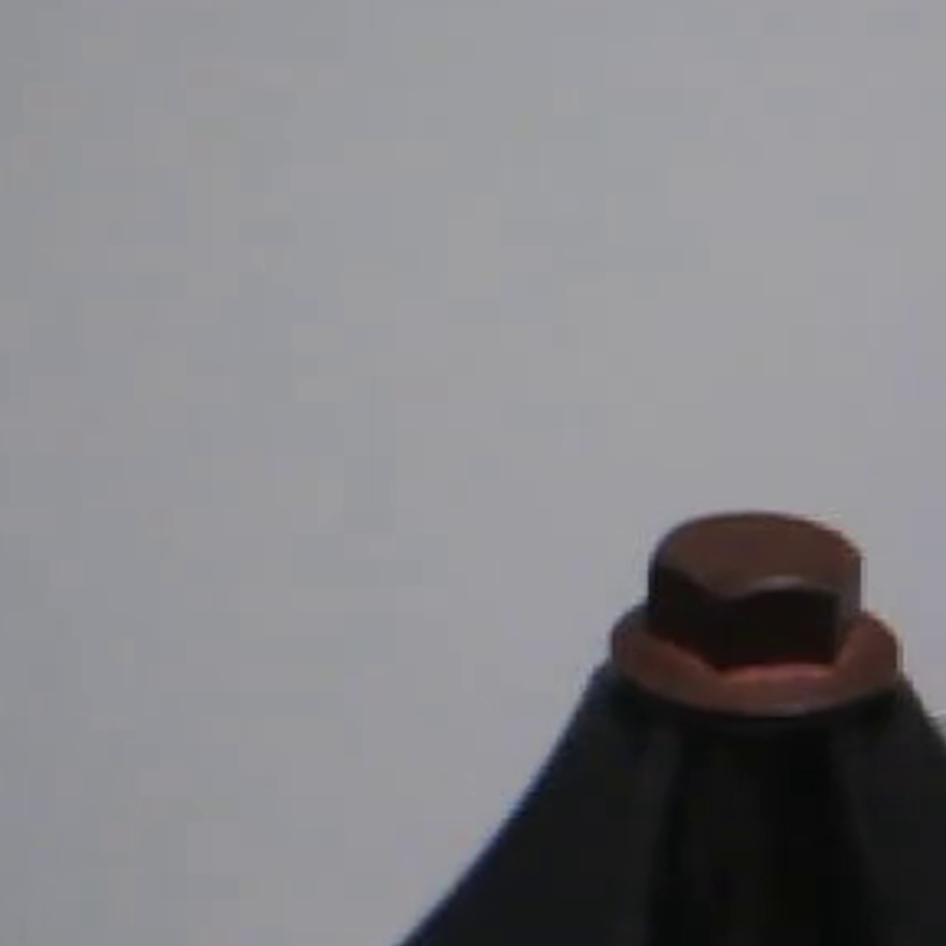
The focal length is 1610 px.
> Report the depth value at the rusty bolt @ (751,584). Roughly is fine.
11 cm
